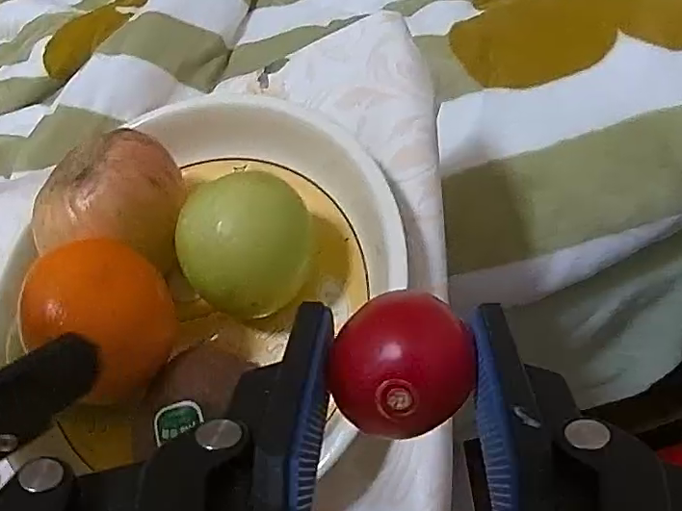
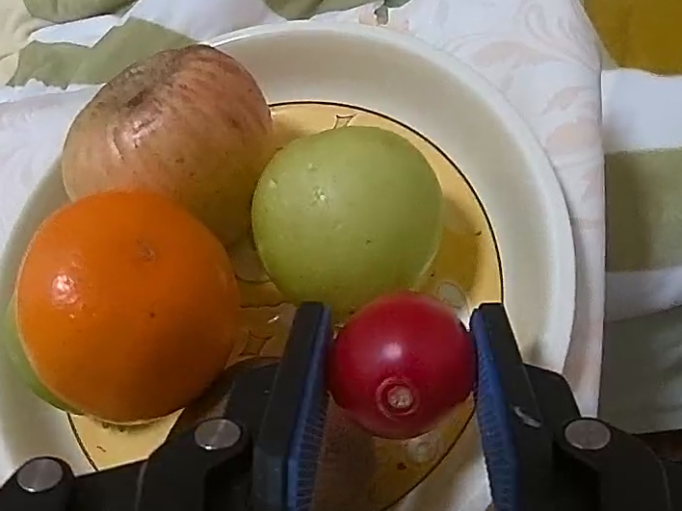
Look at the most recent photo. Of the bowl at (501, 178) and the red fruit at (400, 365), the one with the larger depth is the bowl.
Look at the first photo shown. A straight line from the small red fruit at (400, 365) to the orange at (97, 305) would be 11.5 centimeters long.
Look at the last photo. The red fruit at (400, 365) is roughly 2.7 centimeters across.
